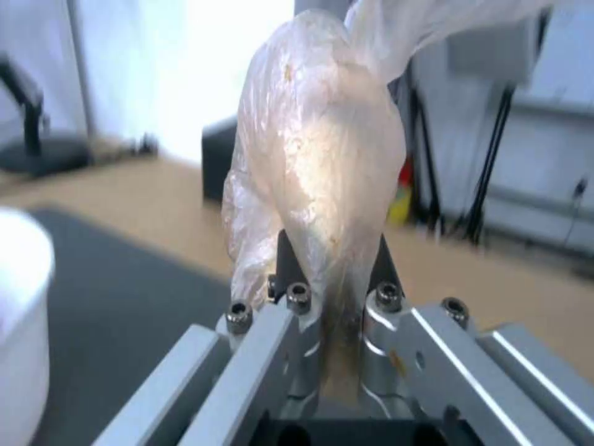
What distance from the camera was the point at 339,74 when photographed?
0.372 ft

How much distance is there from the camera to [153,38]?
61.8 cm

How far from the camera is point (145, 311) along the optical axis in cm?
31.1

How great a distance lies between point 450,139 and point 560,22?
0.82 m

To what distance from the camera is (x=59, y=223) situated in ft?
1.33

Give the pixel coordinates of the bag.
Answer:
(322,167)

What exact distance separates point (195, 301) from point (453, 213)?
2.69 metres

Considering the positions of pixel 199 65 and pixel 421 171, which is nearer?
pixel 199 65

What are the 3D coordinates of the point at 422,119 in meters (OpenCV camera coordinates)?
(0.961, -0.604, 2.320)

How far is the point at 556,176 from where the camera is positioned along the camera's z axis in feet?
7.44

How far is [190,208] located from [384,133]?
413mm

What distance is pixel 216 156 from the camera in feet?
1.62

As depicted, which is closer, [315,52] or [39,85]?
[315,52]

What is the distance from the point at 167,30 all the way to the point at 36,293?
1.771ft

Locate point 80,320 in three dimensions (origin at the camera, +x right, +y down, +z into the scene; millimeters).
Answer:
(-214, 71, 293)

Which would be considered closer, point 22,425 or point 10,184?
point 22,425

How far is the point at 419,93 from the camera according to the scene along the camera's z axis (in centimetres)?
228.4

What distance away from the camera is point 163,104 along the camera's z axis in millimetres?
658
